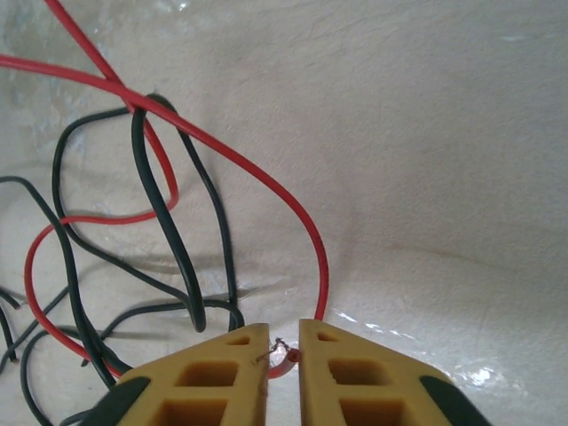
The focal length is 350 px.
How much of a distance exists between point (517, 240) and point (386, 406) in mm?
78

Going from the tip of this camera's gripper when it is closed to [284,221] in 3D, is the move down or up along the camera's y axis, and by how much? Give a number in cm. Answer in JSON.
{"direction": "up", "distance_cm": 3.0}

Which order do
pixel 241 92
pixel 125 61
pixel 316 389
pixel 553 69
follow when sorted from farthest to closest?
pixel 125 61
pixel 241 92
pixel 553 69
pixel 316 389

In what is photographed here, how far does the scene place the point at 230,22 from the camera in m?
0.140

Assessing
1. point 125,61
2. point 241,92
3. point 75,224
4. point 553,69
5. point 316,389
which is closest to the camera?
point 316,389

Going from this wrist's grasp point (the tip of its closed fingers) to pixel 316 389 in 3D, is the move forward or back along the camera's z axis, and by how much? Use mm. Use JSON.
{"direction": "back", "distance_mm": 33}

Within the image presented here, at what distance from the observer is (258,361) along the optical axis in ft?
0.233

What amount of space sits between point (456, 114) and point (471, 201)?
0.028 metres

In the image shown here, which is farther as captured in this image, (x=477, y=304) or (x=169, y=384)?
(x=477, y=304)

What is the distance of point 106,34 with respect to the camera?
0.167 metres

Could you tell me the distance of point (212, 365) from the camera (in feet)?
0.238

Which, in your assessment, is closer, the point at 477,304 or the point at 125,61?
the point at 477,304

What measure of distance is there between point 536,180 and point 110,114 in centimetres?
17.7

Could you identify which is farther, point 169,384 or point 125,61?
point 125,61

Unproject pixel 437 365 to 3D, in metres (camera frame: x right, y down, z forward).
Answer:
(0.055, 0.054, 0.122)

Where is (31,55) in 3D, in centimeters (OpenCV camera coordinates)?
(-13.6, -8.5, 18.9)

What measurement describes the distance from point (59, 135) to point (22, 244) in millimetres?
74

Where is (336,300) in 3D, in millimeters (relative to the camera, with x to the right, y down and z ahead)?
(21, 34, 134)

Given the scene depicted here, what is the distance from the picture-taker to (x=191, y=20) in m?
0.147

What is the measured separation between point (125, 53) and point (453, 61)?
14.1cm

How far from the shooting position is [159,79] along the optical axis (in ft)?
0.515

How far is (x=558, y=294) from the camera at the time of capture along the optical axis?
106mm

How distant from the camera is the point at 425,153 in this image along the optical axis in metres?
0.117

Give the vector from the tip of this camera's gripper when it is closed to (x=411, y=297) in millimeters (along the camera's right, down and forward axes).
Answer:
(45, -3, 29)

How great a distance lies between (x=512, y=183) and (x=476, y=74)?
1.42 inches

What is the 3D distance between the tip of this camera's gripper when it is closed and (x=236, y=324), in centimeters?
6.2

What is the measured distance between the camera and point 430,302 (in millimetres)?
121
